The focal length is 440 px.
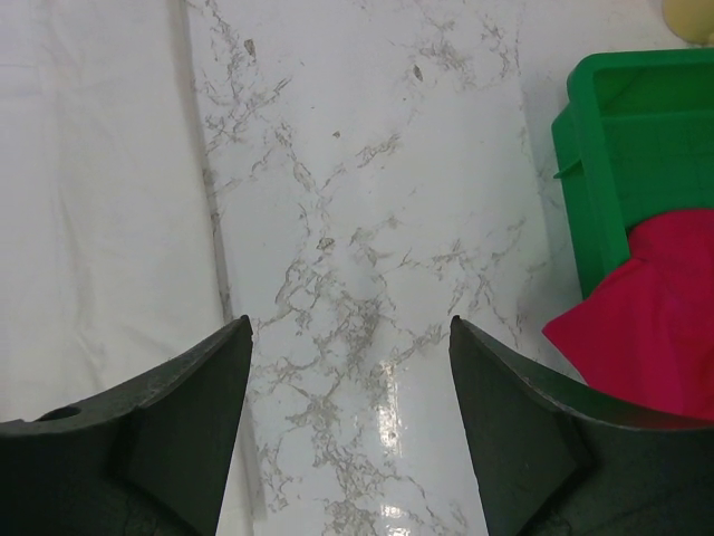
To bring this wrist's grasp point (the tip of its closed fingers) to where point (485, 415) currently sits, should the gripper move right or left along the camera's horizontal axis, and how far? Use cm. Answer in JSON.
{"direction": "right", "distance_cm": 3.5}

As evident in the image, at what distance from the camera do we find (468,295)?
12.01 inches

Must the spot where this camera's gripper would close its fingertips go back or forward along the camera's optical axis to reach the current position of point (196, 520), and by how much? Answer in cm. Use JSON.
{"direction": "back", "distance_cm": 5.1}

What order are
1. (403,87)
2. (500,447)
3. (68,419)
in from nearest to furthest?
1. (68,419)
2. (500,447)
3. (403,87)

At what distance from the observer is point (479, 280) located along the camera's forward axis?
0.307 m

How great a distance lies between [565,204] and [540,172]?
3.0 cm

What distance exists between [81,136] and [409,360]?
0.278 meters

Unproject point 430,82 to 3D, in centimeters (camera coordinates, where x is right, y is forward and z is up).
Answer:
(5.7, 33.1, 14.3)

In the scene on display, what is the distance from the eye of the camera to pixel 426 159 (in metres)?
0.320

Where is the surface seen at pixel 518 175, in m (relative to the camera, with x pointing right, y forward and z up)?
(0.121, 0.322, 0.069)

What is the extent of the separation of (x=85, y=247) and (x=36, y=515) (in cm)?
28.0

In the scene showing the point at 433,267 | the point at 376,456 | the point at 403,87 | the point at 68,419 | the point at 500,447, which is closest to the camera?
the point at 68,419

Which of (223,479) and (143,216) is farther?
(143,216)

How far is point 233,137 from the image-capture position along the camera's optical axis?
12.37 inches

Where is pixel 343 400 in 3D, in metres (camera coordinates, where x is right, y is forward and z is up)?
(-0.008, 0.289, -0.087)

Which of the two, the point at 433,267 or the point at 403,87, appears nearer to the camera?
the point at 433,267

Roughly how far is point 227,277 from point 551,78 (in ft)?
0.949

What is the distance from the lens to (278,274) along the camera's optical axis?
300mm

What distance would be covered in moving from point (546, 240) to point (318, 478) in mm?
228

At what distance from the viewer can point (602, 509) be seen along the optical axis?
0.062m

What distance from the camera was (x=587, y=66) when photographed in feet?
0.888

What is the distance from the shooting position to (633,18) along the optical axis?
35.1 centimetres

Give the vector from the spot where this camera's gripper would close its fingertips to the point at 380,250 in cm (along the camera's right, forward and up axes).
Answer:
(2.0, 15.8, 3.4)

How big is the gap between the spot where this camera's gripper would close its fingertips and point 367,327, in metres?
0.150

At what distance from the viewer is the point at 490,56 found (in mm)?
338

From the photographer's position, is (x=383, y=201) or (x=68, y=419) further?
(x=383, y=201)

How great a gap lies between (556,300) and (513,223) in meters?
0.062
